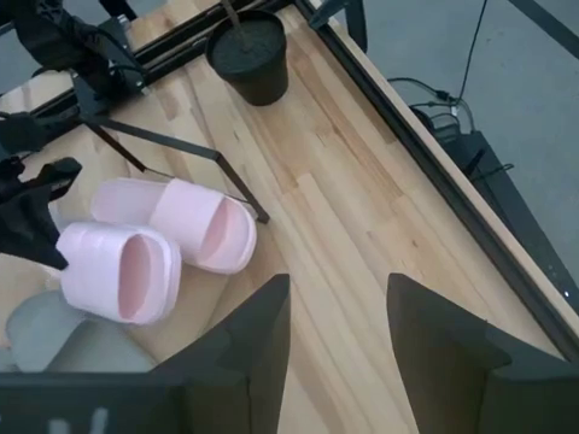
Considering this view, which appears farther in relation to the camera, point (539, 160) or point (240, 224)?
point (539, 160)

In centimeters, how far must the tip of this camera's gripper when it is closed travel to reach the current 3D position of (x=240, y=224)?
39.3

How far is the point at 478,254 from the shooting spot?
1.544 ft

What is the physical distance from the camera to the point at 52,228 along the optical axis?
39.8cm

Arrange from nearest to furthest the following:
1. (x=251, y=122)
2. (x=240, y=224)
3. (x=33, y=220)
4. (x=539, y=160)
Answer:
(x=33, y=220)
(x=240, y=224)
(x=251, y=122)
(x=539, y=160)

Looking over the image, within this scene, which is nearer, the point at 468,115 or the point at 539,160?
the point at 539,160

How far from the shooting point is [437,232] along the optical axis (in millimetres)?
494

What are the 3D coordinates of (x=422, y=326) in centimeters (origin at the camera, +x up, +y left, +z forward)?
(-2.3, -2.8, 8.0)

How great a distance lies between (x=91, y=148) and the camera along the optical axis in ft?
2.317

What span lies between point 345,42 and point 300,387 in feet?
1.712

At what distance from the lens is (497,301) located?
445 millimetres

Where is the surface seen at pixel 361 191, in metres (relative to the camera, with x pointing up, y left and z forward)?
(0.036, -0.101, 0.543)

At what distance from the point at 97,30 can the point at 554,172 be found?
1.415 meters

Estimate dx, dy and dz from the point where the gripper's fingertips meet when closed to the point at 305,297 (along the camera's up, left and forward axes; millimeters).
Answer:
(-85, -6, 399)

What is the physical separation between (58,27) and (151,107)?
0.177 metres

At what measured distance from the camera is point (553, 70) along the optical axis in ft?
4.785

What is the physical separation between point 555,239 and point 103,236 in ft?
4.452

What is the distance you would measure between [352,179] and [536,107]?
1.258 m

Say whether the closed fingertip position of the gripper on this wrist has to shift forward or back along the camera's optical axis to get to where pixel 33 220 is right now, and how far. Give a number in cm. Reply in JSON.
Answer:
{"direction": "forward", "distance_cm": 28.1}

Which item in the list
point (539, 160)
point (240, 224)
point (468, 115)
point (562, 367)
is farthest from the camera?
point (468, 115)

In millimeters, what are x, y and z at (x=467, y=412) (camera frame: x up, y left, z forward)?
(-33, -30, 64)

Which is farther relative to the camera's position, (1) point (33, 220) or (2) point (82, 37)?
(2) point (82, 37)

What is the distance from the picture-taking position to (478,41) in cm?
159.3

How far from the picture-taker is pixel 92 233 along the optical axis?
394mm

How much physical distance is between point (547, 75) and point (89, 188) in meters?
1.625

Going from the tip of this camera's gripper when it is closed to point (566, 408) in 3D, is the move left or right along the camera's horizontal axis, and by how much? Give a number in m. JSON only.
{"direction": "right", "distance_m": 0.016}

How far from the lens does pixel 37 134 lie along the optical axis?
1.249ft
